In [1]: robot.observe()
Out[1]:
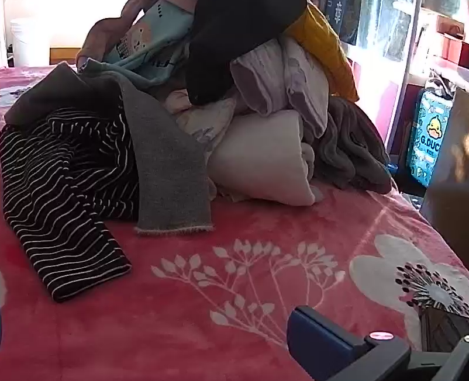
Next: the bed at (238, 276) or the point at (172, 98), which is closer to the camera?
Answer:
The bed at (238, 276)
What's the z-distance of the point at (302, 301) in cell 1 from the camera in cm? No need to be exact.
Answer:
~43 centimetres
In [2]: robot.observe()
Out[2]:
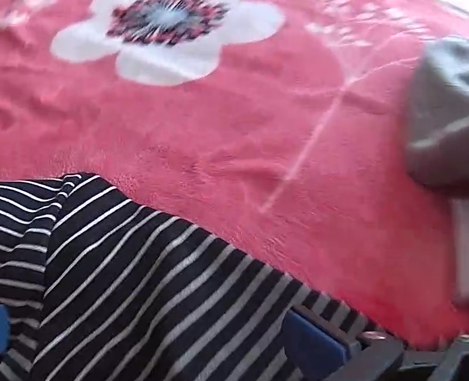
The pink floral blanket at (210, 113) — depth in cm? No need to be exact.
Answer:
~33 centimetres
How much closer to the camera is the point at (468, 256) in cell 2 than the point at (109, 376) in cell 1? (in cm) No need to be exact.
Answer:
7 centimetres
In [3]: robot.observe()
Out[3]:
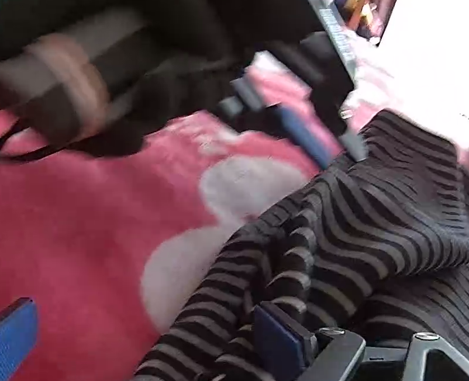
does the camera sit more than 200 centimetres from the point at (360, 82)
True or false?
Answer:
False
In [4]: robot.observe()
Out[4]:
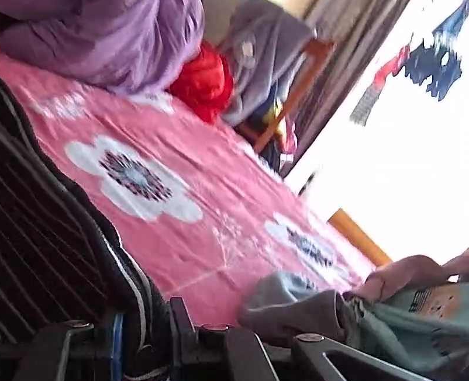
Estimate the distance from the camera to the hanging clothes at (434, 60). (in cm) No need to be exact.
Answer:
~235 centimetres
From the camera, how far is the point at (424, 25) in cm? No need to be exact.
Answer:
~237 centimetres
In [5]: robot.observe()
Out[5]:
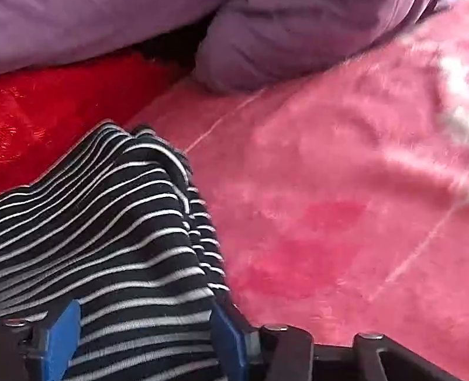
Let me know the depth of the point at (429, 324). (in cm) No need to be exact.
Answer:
~20 centimetres
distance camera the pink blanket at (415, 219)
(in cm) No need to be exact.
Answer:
~26 centimetres
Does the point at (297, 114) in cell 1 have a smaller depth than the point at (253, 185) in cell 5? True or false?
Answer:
False
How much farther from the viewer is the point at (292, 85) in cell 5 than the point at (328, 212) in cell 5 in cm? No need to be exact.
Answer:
~13 centimetres
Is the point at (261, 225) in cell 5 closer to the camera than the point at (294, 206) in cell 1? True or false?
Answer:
True
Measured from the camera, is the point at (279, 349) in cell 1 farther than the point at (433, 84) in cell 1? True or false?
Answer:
False
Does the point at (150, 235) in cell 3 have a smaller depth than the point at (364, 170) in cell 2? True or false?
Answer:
True
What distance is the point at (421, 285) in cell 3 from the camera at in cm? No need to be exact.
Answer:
~23 centimetres
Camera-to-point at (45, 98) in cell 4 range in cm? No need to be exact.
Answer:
~70 centimetres
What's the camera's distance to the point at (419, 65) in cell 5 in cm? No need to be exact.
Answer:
~39 centimetres
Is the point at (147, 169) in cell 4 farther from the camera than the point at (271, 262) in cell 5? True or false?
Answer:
True
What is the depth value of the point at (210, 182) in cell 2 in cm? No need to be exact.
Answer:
~29 centimetres
